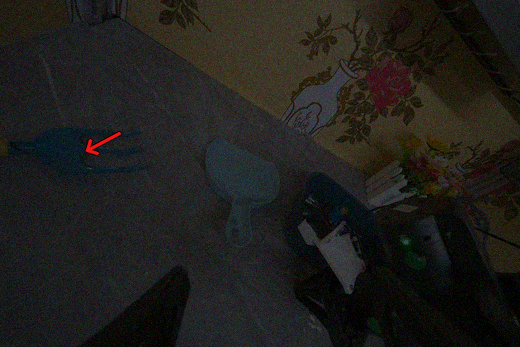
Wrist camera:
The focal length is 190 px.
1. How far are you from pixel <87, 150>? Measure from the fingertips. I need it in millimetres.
293
